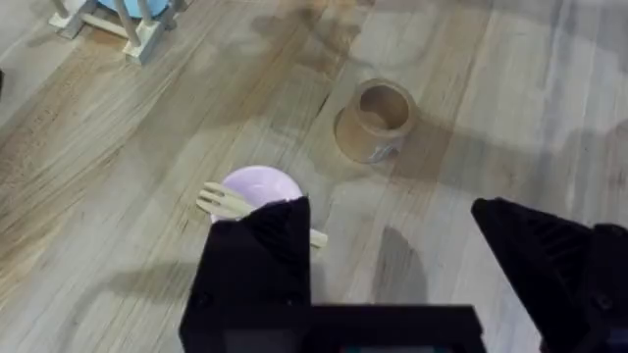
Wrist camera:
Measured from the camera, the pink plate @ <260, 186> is 31.6cm away.
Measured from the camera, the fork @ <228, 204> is 29.1cm away.
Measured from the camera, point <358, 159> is 34.1cm away.
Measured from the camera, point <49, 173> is 29.2cm away.
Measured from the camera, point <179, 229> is 29.6cm away.
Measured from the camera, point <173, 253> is 28.9cm away.
